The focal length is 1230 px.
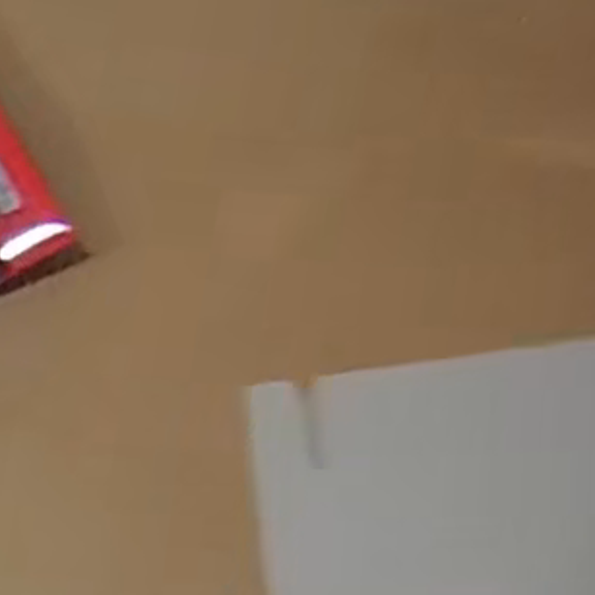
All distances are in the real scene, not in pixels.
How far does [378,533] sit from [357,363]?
87 mm

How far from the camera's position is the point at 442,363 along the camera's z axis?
61.9 cm

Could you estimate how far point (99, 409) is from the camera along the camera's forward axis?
0.620m

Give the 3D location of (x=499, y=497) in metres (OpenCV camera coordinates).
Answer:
(0.095, 0.094, 0.581)

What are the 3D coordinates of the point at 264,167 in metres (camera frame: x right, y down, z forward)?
(-0.018, -0.073, 0.689)

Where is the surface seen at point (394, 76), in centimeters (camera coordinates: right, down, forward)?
(5.7, -12.9, 71.5)

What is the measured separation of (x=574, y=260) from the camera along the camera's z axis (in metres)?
0.650

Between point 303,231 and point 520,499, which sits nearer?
point 520,499

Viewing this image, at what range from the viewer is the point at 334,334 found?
0.629m

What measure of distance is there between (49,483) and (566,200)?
0.308m

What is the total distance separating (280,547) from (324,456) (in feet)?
0.157

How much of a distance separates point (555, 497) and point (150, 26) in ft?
1.235

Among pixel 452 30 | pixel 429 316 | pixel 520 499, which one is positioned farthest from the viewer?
pixel 452 30

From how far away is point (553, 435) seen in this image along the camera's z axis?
1.928 ft

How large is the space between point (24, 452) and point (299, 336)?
5.80 inches

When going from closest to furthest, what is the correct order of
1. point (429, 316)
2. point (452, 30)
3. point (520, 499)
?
point (520, 499) → point (429, 316) → point (452, 30)

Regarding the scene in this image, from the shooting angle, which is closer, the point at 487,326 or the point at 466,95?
the point at 487,326

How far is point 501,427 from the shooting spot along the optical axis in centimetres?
59.5

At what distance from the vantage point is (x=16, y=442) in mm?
625

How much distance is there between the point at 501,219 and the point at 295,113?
0.448ft

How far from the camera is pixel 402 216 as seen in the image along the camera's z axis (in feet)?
2.186

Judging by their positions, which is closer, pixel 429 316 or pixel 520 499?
pixel 520 499

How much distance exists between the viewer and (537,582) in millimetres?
569
